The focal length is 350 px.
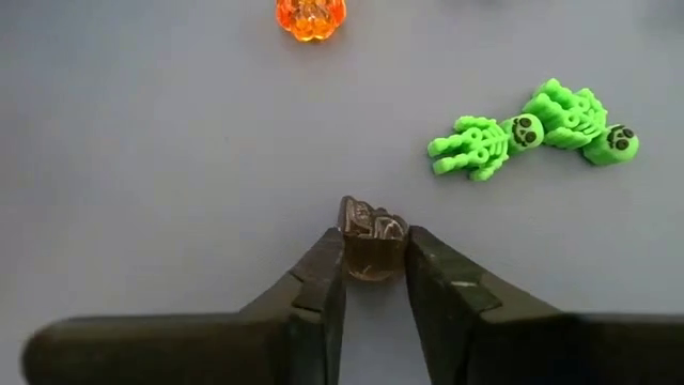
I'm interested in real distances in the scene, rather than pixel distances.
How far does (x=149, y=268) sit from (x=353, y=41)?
0.096m

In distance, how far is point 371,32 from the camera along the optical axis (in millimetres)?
115

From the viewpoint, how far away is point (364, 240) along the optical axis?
0.096m

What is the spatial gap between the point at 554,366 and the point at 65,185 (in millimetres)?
129

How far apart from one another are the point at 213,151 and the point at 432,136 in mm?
69

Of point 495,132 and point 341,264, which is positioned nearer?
point 341,264

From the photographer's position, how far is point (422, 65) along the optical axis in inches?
4.50

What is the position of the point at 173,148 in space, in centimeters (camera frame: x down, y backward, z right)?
(-1.4, -10.8, -5.2)

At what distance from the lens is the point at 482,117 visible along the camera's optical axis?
113 millimetres

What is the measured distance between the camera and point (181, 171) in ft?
0.351

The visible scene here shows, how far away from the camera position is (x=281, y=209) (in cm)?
10.6

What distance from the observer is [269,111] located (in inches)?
4.34

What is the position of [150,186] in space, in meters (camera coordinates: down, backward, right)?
(-0.002, -0.106, -0.058)

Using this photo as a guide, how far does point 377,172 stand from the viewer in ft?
0.357

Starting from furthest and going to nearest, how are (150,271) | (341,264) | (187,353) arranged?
(150,271) → (341,264) → (187,353)

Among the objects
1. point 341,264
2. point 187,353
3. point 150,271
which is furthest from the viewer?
point 150,271

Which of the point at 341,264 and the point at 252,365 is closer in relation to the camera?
the point at 252,365

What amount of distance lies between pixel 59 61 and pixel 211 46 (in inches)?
1.91

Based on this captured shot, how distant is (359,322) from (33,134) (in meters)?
0.116

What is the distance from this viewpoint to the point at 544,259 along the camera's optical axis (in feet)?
0.351

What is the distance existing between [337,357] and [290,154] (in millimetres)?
59

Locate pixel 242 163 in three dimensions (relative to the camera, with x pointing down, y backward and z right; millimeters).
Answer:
(-9, -108, -30)
